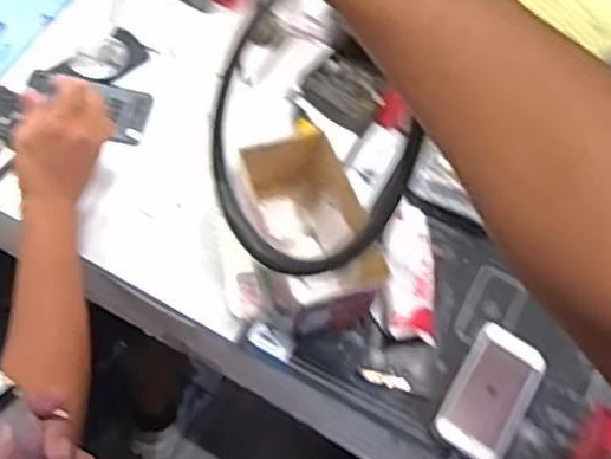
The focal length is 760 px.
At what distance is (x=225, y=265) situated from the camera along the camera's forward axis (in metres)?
0.797

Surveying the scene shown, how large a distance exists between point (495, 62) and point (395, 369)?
1.619ft

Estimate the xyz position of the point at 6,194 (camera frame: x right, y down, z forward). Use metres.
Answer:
(-0.332, -0.038, 0.819)

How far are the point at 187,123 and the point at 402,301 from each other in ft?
1.071

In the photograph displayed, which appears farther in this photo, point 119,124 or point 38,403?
point 119,124

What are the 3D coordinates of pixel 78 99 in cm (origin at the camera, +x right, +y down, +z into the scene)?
(-22.1, -12.4, 72.8)

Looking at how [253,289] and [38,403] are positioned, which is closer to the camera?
[38,403]

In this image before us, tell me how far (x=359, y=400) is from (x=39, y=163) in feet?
1.277

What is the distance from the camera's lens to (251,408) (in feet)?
4.785

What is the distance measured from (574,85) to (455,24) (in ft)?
0.190

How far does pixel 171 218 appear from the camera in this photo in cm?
82.7

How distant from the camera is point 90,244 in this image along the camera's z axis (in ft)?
2.566

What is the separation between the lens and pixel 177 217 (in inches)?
32.70

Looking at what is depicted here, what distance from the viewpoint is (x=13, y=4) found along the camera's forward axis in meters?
0.926

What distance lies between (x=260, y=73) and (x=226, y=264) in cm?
25.8

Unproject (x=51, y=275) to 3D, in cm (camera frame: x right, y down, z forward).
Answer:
(-24.7, 4.4, 71.6)

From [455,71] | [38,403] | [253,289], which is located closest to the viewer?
[455,71]

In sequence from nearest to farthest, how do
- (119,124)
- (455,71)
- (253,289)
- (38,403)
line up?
(455,71) < (38,403) < (253,289) < (119,124)

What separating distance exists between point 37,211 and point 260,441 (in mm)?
869

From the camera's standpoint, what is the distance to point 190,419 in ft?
4.716

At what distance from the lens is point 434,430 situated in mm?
738

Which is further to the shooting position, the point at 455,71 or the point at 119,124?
the point at 119,124

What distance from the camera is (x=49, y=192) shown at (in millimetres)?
721
